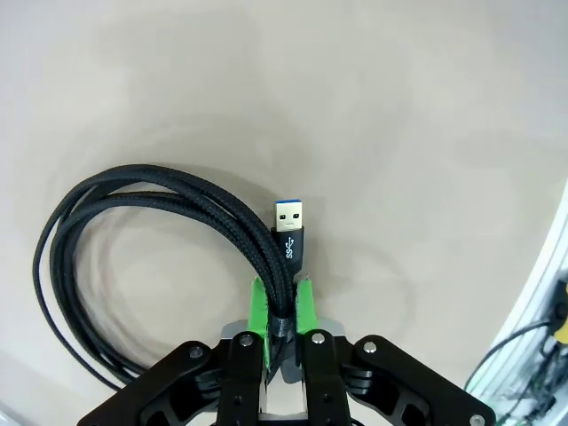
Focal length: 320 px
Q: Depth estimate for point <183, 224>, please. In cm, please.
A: 15.5cm
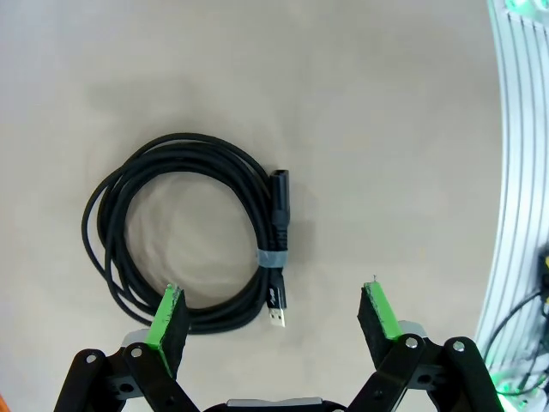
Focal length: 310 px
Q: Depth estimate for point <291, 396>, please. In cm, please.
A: 23.9cm
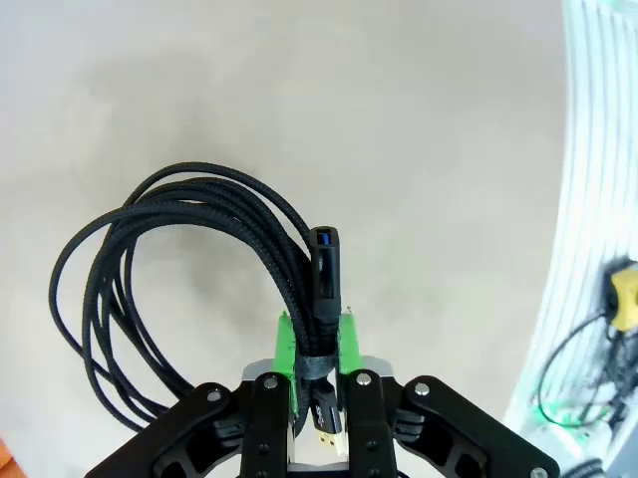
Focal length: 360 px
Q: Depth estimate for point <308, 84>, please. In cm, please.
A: 19.1cm
